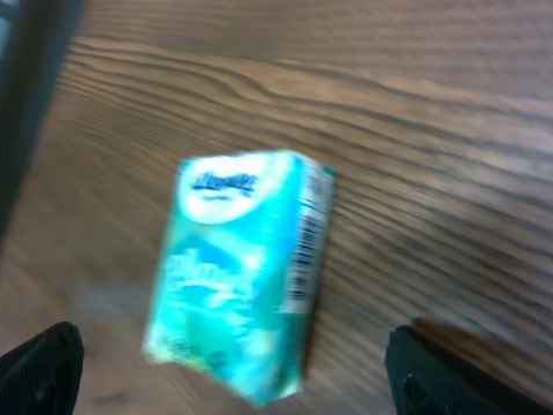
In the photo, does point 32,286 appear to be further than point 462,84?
Yes

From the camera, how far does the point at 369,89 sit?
13.5cm

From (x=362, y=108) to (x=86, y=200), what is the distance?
170 millimetres

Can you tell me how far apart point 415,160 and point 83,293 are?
183 millimetres

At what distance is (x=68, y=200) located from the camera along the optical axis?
9.00 inches

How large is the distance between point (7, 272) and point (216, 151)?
20.6 centimetres

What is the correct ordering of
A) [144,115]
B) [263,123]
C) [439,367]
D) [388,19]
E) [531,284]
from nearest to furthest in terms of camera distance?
[439,367], [531,284], [388,19], [263,123], [144,115]

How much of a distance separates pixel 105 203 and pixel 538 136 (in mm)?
196

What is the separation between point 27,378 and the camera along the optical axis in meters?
0.067

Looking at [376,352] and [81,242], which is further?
[81,242]

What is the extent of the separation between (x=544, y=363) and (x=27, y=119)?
0.322 m

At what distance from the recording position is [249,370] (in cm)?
10.4

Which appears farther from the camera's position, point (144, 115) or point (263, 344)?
point (144, 115)

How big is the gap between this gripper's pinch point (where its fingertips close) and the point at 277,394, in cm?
2.9

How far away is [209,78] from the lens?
18.0cm

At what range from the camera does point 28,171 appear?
10.60 inches

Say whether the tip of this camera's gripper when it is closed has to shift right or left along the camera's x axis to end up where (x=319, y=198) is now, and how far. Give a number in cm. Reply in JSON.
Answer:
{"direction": "right", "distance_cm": 2.4}

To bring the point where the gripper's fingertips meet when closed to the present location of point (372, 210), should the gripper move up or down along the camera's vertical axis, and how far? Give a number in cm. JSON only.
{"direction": "up", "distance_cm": 3.4}

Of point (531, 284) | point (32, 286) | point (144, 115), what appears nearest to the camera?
point (531, 284)

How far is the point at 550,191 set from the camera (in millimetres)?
103

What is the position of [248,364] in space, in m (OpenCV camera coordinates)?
(-0.008, 0.044, 0.104)

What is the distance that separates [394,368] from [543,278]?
0.044 metres

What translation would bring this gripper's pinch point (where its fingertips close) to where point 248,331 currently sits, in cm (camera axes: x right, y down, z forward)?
(0.2, 0.0, 1.0)

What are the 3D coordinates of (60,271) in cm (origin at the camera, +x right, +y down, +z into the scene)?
(-13.4, 4.0, 21.8)

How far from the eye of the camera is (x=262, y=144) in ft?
0.507

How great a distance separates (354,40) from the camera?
0.142 m

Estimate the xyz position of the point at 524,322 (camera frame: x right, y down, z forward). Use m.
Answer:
(0.062, 0.029, 0.100)
